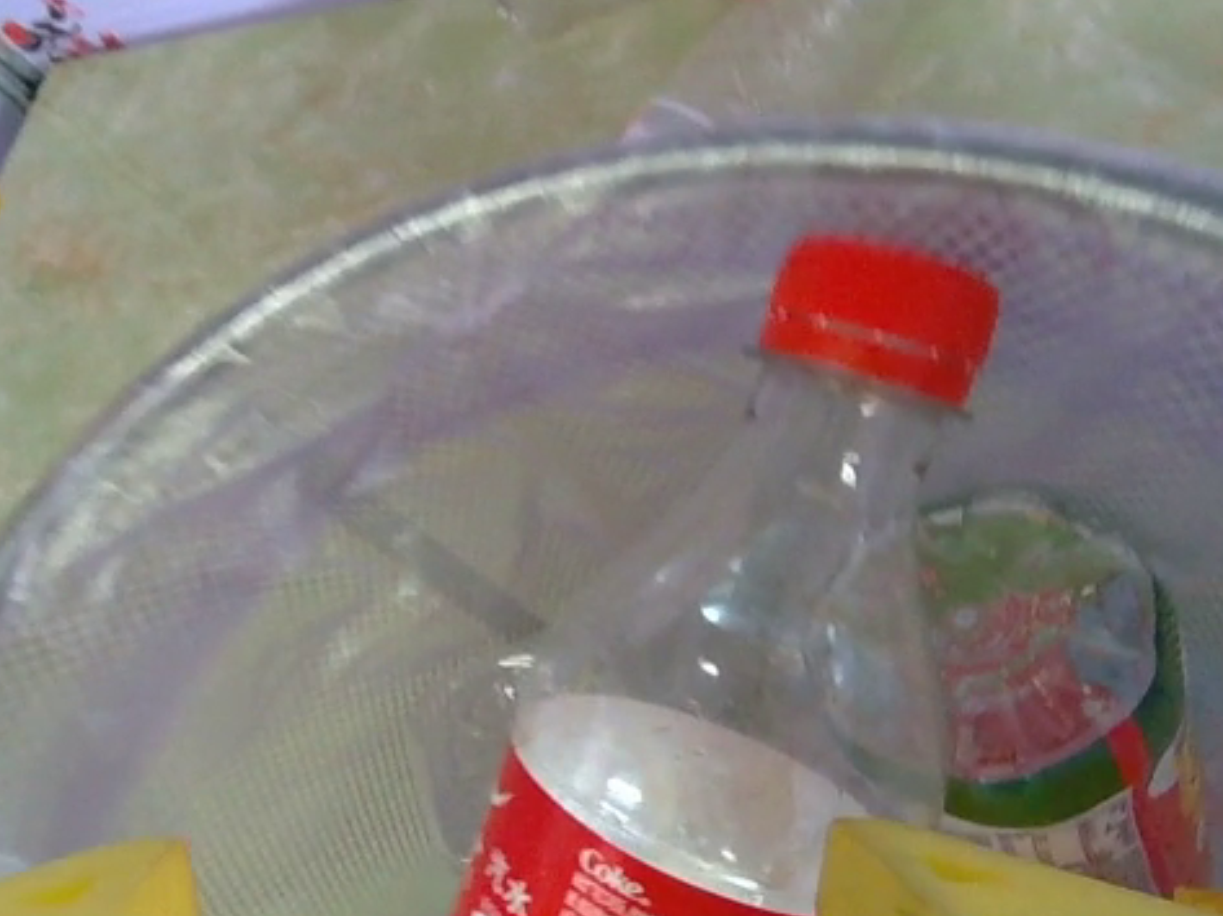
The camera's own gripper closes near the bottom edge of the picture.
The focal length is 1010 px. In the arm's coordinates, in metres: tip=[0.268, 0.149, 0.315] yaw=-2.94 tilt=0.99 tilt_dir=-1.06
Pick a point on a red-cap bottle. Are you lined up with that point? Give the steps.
Red-cap bottle: at (689, 894)
Going straight down, the gripper lands at: (661, 911)
Error right in the picture ≈ 0.004 m
Error up in the picture ≈ 0.002 m
Picture right, in the arm's axes = (cos(yaw), sin(yaw)) = (cos(-2.94), sin(-2.94)) = (-0.980, -0.200)
Picture up, in the arm's axes = (-sin(yaw), cos(yaw)) = (0.200, -0.980)
Move = error right × picture right + error up × picture up = 0.004 × (-0.980, -0.200) + 0.002 × (0.200, -0.980) = (-0.004, -0.003) m
Goal = tip + move = (0.268, 0.149) + (-0.004, -0.003) = (0.264, 0.146) m
Length of the move = √((-0.004)² + (-0.003)²) = 0.005 m
Lined up (within 0.02 m)? 0.005 < 0.02, so yes
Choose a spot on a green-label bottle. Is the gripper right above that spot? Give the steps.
Green-label bottle: at (1038, 687)
Going straight down, the gripper lands at: (661, 911)
Error right in the picture ≈ 0.052 m
Error up in the picture ≈ 0.035 m
Picture right, in the arm's axes = (cos(yaw), sin(yaw)) = (cos(-2.94), sin(-2.94)) = (-0.980, -0.200)
Picture up, in the arm's axes = (-sin(yaw), cos(yaw)) = (0.200, -0.980)
Move = error right × picture right + error up × picture up = 0.052 × (-0.980, -0.200) + 0.035 × (0.200, -0.980) = (-0.044, -0.045) m
Goal = tip + move = (0.268, 0.149) + (-0.044, -0.045) = (0.224, 0.104) m
Length of the move = √((-0.044)² + (-0.045)²) = 0.063 m
Lined up (within 0.02 m)? 0.063 ≥ 0.02, so no
